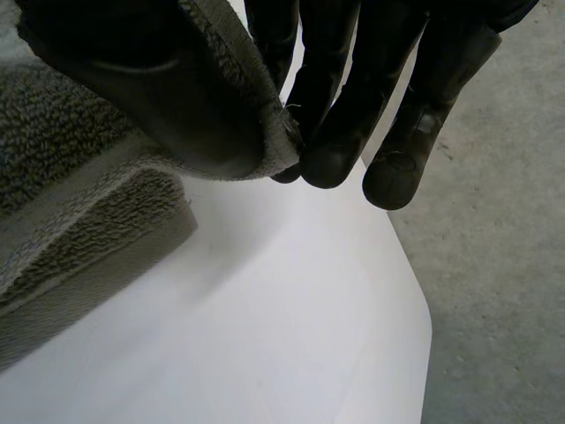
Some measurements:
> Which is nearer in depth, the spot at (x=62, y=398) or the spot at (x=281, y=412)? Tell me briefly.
Should be the spot at (x=62, y=398).
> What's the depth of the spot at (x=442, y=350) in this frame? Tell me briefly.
Its depth is about 55.3 centimetres.
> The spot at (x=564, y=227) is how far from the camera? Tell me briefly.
43.3 centimetres from the camera.
